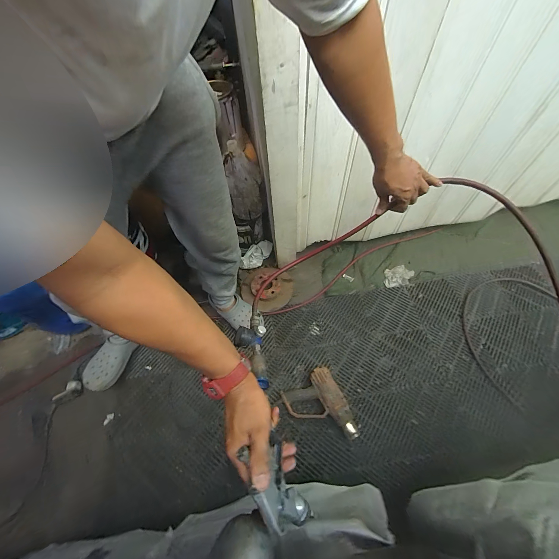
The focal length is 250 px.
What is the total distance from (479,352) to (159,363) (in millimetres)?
1214

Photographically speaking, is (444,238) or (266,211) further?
(444,238)

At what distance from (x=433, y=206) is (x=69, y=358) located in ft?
5.363

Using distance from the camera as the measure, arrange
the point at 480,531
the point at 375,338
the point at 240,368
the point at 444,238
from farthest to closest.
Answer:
the point at 444,238 → the point at 375,338 → the point at 480,531 → the point at 240,368

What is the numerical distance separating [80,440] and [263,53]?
125.4 cm

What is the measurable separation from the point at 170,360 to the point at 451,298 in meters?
1.169

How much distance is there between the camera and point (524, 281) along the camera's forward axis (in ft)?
3.532

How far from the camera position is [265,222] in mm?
1113

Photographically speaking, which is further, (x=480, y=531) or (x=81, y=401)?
(x=81, y=401)

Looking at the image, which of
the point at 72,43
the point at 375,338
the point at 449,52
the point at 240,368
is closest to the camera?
the point at 72,43

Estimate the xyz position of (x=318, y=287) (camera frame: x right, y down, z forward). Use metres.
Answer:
(0.175, 0.038, 1.127)

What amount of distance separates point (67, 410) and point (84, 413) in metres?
0.064

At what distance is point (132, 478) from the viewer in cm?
80.1

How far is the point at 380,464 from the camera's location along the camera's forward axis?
2.582ft

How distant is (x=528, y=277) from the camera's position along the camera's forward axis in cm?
108.0

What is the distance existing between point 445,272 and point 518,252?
0.301m

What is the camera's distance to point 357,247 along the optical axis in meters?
1.201

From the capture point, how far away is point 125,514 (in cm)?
75.1

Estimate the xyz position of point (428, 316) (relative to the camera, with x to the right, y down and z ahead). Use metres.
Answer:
(0.610, 0.150, 1.028)

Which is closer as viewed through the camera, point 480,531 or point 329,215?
point 480,531

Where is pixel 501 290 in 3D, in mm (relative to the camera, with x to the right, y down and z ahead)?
(944, 48, 1071)

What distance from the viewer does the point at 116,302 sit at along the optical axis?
0.904ft

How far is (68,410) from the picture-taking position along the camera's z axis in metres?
0.910
